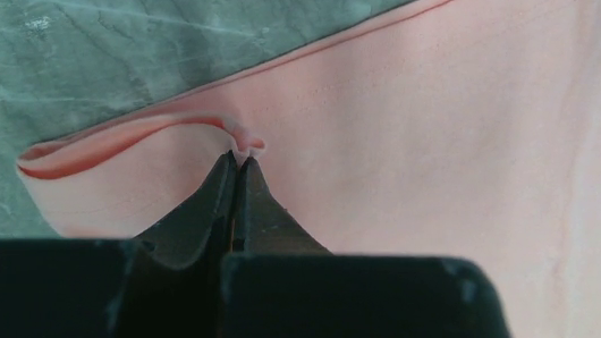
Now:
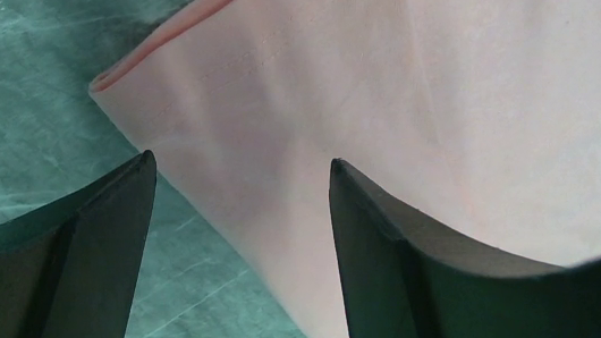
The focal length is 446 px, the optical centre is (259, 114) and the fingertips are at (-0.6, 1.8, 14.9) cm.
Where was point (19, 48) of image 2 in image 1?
out of view
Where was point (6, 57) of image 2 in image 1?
out of view
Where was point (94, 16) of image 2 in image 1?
[66, 96]
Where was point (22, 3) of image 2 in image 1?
[4, 77]
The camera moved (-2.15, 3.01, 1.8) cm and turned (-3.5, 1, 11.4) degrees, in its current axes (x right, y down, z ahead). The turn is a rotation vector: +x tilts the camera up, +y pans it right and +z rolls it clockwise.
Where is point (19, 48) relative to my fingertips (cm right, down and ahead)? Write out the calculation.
Same point in image 1: out of view, so can't triangulate
Depth by eye ≈ 14.1 cm
Right of the camera = (x - centre x) · depth / focal length = (19 - 259) · 14.1 / 446 = -7.6 cm
Down from the camera = (y - centre y) · depth / focal length = (48 - 114) · 14.1 / 446 = -2.1 cm
From the fingertips = (right, down, depth) - fingertips = (-7.6, -2.1, 14.1) - (-0.6, 1.8, 14.9) = (-7.0, -3.9, -0.8) cm
Between the fingers? no
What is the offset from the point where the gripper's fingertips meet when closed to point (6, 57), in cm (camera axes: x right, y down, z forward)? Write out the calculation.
Same point in image 1: out of view, so can't triangulate
Depth by eye ≈ 14.1 cm
Right of the camera = (x - centre x) · depth / focal length = (6 - 259) · 14.1 / 446 = -8.0 cm
Down from the camera = (y - centre y) · depth / focal length = (57 - 114) · 14.1 / 446 = -1.8 cm
From the fingertips = (right, down, depth) - fingertips = (-8.0, -1.8, 14.1) - (-0.6, 1.8, 14.9) = (-7.4, -3.6, -0.8) cm
Between the fingers? no
